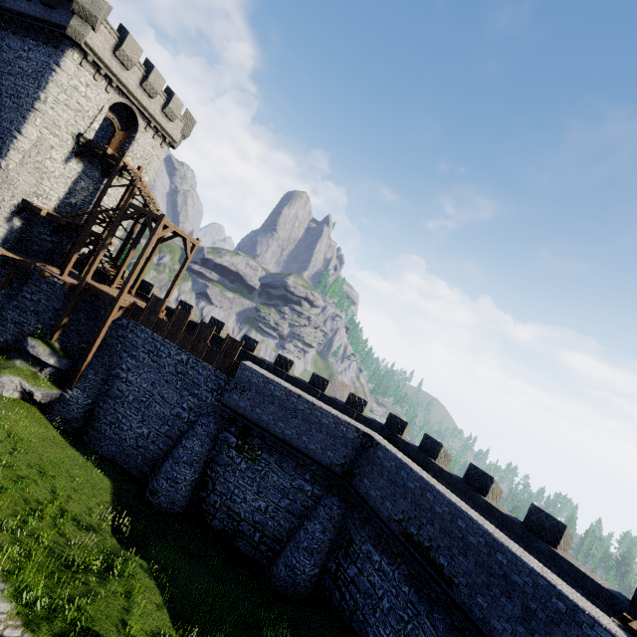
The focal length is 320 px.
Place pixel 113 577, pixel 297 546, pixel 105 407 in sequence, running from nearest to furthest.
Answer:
pixel 113 577
pixel 297 546
pixel 105 407

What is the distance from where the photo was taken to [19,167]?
2056cm

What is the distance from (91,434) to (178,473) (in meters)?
7.38

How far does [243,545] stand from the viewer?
1738 cm

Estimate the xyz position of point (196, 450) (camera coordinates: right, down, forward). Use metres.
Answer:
(-6.80, 7.36, 17.77)

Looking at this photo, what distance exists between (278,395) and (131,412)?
9.68m

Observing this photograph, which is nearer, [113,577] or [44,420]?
[113,577]

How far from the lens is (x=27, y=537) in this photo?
11055mm

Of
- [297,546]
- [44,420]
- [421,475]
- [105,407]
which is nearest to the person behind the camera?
[421,475]

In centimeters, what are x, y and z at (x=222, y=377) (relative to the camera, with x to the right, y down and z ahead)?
(-573, 354, 1902)

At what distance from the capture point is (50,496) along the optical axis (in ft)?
44.6

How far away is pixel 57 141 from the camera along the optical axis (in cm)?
2186

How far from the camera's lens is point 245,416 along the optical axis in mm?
17828

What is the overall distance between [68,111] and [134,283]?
12045 mm

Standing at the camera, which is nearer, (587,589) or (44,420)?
(587,589)

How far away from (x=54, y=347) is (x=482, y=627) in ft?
82.5

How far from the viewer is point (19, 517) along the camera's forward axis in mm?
11297

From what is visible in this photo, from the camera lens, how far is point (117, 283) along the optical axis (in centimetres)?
2305

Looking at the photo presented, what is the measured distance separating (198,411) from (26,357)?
11.2m

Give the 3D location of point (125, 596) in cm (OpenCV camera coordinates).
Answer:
(-625, 903, 1034)

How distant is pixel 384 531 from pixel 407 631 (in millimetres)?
3150

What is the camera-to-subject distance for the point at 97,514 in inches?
576

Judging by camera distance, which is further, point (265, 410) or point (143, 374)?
point (143, 374)
